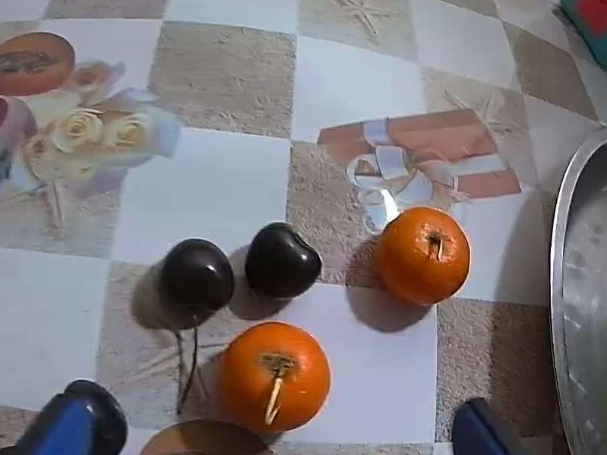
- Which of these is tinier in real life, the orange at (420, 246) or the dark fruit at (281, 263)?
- the dark fruit
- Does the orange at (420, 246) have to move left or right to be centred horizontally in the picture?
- left
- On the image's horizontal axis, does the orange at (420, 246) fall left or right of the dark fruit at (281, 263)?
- right
